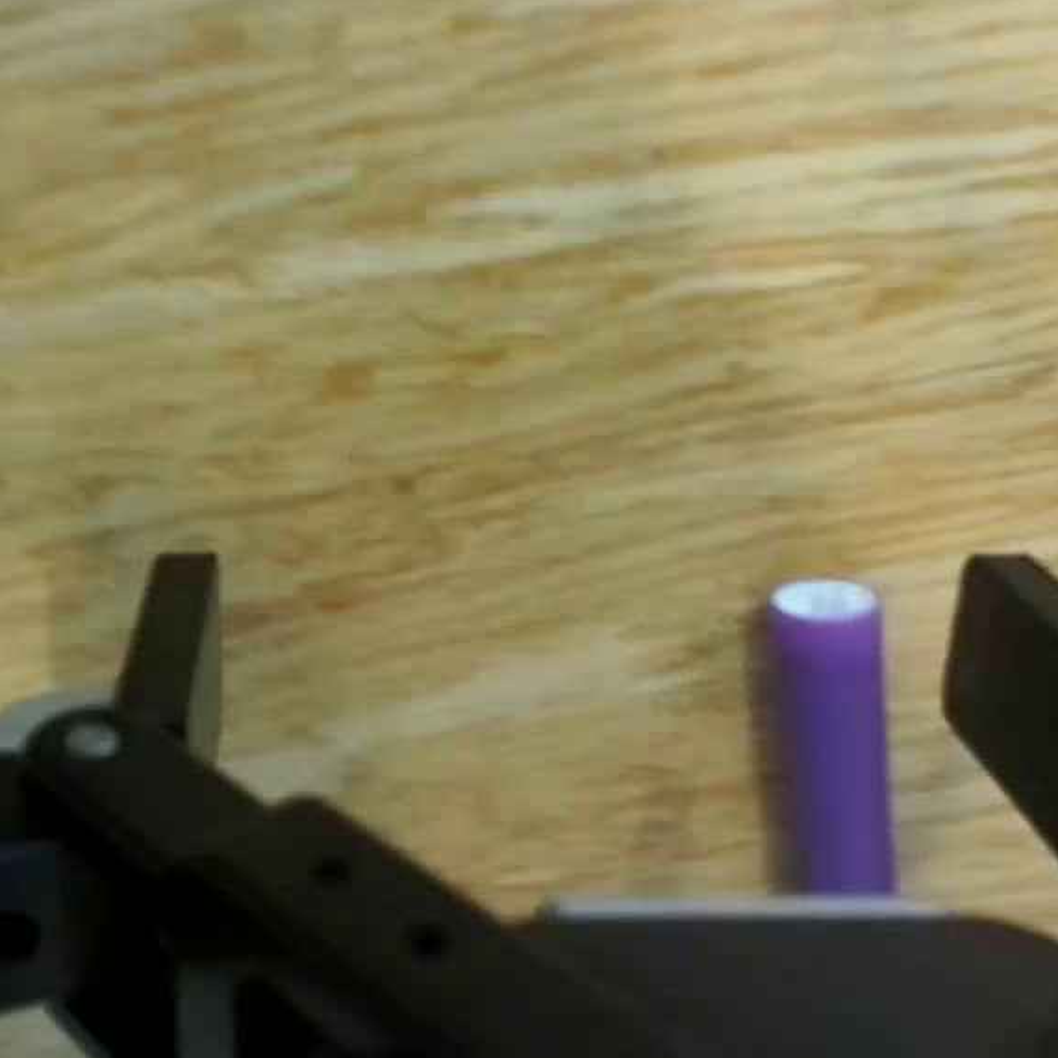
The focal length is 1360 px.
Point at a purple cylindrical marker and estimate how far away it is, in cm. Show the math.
Location: (819, 610)
Opposite edges: (780, 741), (886, 734)
Size in the image = sqrt((886 - 780)^2 + (741 - 734)^2) = 106 px
Physical size: about 1.8 cm
Depth = focal length * physical size / size in the image = 1360 * 1.8 / 106 = 23.1 cm
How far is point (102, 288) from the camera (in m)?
0.231
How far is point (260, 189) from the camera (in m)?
0.225
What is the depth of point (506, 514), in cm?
23.8
